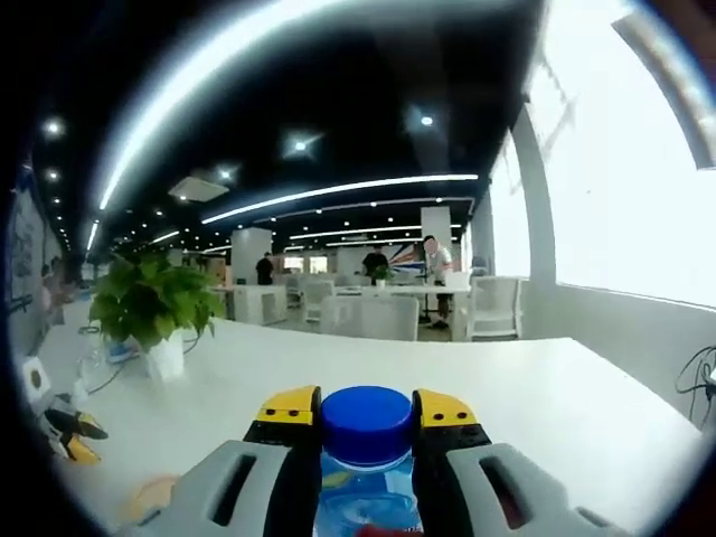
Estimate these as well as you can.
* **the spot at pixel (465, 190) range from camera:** 4.3 metres
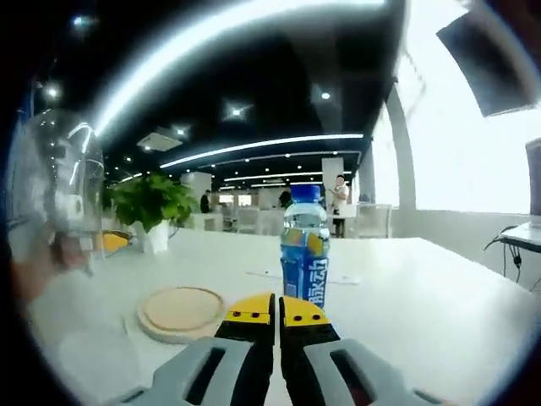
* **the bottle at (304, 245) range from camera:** 0.2 metres
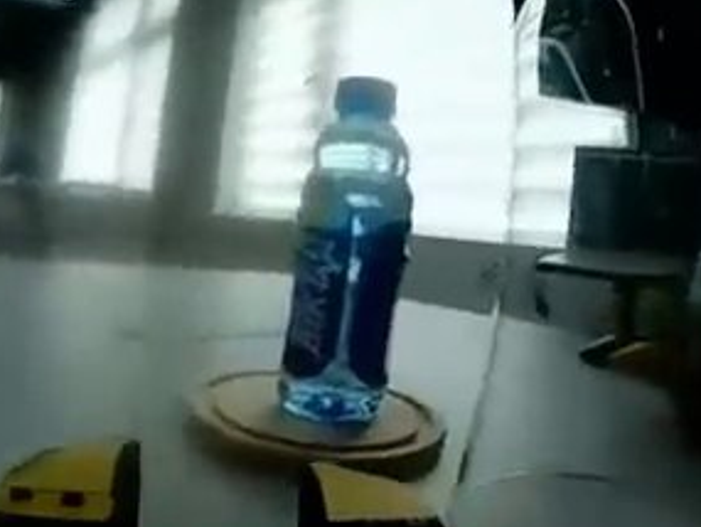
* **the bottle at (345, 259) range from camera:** 0.3 metres
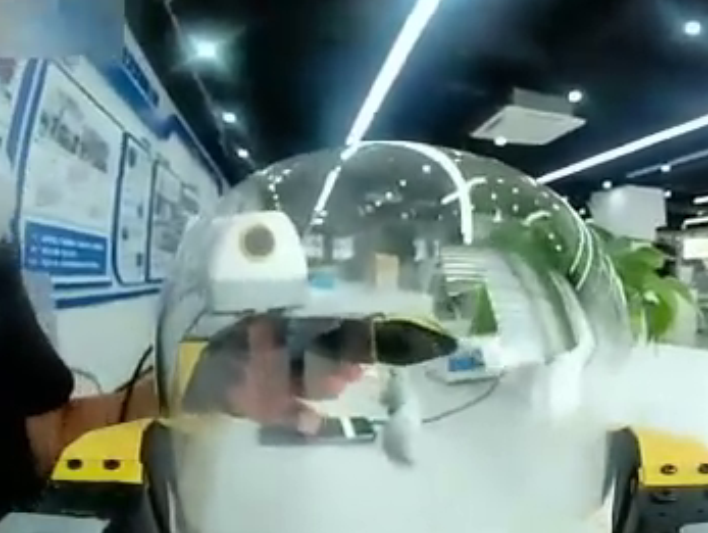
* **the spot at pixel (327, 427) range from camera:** 0.1 metres
